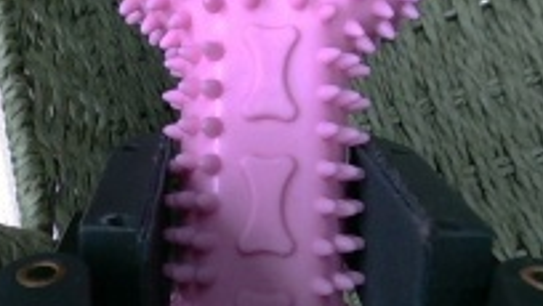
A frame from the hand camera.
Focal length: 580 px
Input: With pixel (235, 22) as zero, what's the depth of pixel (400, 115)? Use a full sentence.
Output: The front-to-back separation from pixel (235, 22) back to pixel (400, 115) is 0.110 m.
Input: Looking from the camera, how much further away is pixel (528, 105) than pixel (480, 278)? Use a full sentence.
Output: The depth offset of pixel (528, 105) relative to pixel (480, 278) is 0.112 m.
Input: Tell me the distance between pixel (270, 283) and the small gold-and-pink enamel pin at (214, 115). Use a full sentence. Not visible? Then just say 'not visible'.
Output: not visible
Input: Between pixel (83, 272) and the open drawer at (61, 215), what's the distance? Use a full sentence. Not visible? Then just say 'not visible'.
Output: not visible
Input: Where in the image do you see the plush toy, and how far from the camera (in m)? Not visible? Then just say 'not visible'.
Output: not visible
